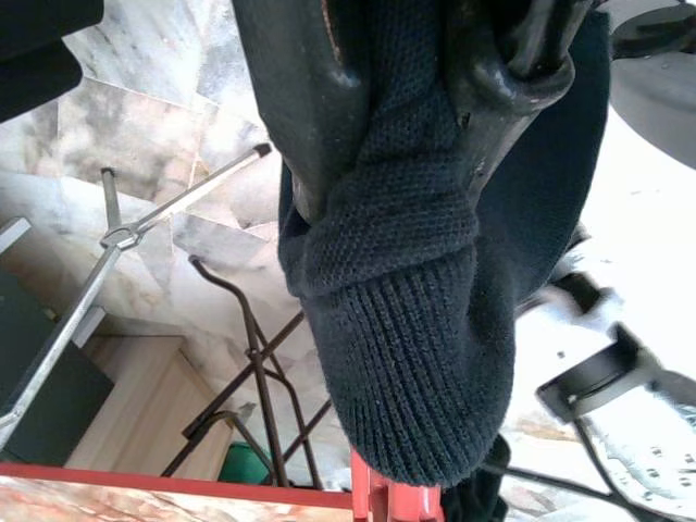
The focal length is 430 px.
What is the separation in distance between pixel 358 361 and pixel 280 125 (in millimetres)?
36

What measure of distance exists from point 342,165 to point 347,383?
0.03m

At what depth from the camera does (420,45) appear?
55 millimetres

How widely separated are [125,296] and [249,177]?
66.6 cm

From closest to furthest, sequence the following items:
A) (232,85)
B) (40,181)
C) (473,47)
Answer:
(473,47)
(232,85)
(40,181)

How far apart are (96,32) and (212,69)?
236mm

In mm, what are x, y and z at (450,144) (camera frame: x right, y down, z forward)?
(14, -17, 58)

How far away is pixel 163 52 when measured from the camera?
0.84m

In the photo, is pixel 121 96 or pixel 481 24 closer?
pixel 481 24

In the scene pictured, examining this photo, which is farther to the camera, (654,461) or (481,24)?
(654,461)

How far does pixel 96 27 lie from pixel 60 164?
37.3 cm

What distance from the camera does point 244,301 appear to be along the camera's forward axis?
1.05 metres

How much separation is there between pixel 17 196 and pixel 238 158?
27.00 inches

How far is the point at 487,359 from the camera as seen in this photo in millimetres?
66

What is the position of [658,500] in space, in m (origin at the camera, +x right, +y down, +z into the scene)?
(0.162, 0.119, 0.219)

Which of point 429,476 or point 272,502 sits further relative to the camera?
point 272,502

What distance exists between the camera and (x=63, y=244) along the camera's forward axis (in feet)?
4.07

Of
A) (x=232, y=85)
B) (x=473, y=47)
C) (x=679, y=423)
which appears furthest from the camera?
(x=232, y=85)

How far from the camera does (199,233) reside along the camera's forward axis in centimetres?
113.4

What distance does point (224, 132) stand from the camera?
3.051ft

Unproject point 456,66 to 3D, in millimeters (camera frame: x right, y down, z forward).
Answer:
(14, -27, 56)

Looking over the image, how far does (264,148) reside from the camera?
3.077 feet

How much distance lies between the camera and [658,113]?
0.34m
